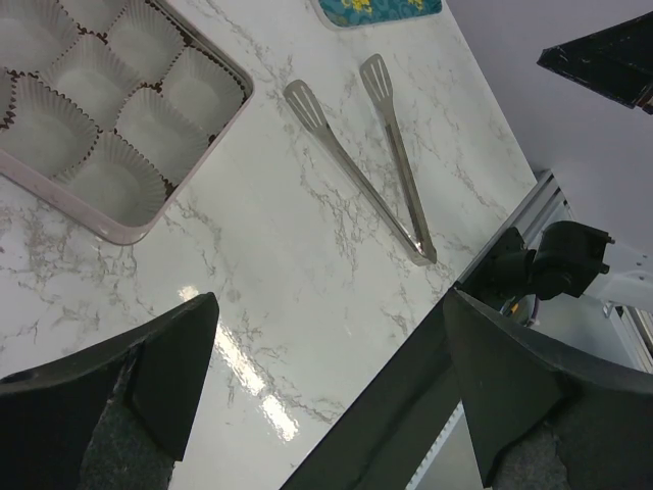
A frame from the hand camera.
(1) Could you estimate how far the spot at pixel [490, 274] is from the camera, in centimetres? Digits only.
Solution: 57.5
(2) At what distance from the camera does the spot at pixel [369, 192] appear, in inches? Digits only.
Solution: 18.6
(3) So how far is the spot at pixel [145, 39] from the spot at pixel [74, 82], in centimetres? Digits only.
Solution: 7.2
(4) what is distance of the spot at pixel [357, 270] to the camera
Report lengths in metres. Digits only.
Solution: 0.459
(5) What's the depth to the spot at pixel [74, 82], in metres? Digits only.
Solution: 0.320
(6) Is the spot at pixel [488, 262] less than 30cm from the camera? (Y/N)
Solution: N.
